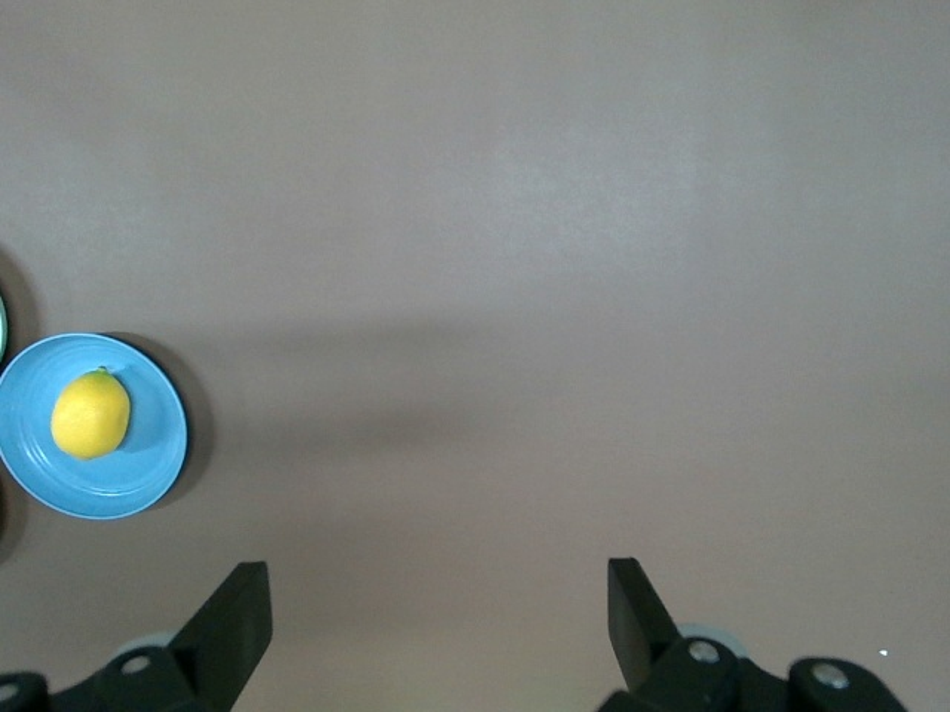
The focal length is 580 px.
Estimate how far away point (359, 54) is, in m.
0.540
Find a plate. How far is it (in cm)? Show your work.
Location: (113, 485)
Opposite edges: (93, 334), (93, 518)
Apparent size = 518 - 334 = 184 px
Physical size ≈ 19.5 cm
Distance from the camera = focal length · physical size / apparent size = 580 · 19.5 / 184 = 61.5 cm
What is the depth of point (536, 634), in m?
0.640
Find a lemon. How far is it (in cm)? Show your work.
Location: (91, 411)
Opposite edges: (64, 389), (120, 444)
Apparent size = √((120 - 64)² + (444 - 389)²) = 78 px
Physical size ≈ 7.2 cm
Distance from the camera = focal length · physical size / apparent size = 580 · 7.2 / 78 = 53.5 cm
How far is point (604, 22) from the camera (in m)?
0.532
